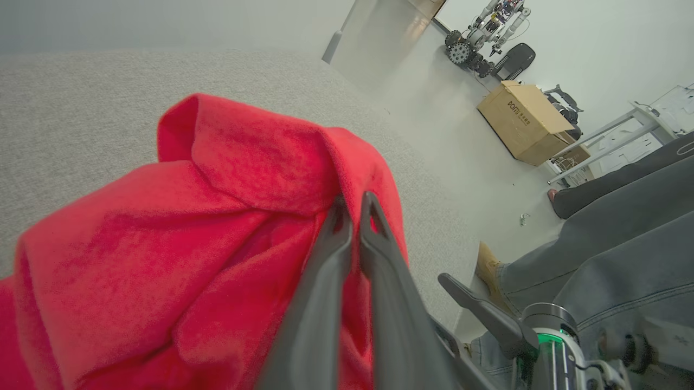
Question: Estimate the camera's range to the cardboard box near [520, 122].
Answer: Its depth is about 203.9 cm.

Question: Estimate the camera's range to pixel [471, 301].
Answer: Its depth is about 19.4 cm.

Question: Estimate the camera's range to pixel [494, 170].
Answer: Its depth is about 178.1 cm.

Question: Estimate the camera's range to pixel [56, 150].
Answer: Its depth is about 18.0 cm.

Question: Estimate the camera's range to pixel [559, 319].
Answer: Its depth is about 19.0 cm.

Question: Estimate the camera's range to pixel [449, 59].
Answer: Its depth is about 311.6 cm.

